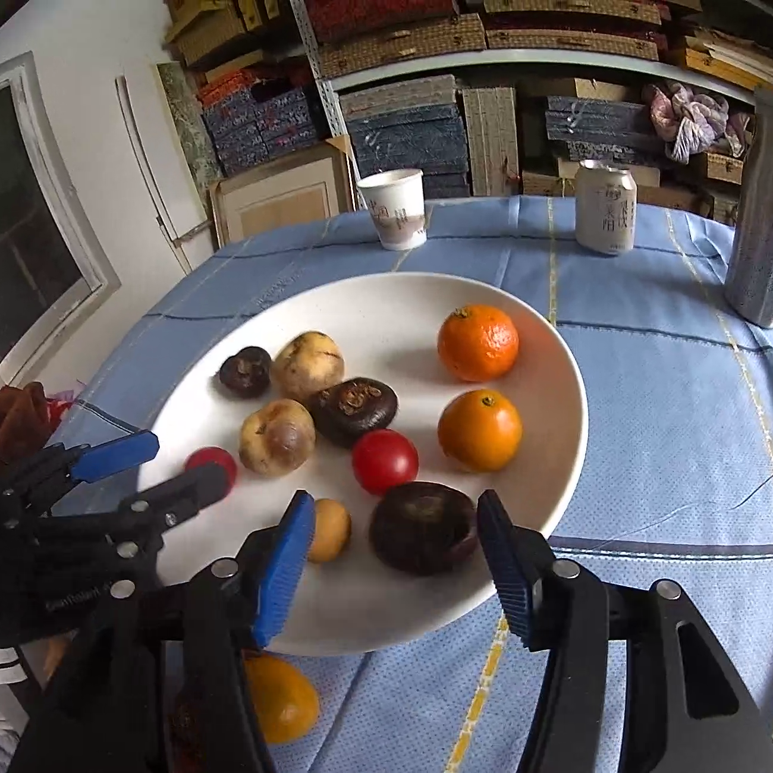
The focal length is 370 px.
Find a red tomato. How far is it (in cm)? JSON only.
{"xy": [385, 461], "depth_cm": 15.5}
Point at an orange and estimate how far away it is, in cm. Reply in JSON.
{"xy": [280, 699], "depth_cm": 9.5}
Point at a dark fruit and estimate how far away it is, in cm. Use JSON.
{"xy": [424, 527], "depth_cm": 13.2}
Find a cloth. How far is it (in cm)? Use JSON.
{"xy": [693, 452], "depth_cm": 15.1}
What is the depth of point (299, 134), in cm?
107.0
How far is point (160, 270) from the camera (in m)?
1.141
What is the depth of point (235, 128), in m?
1.078
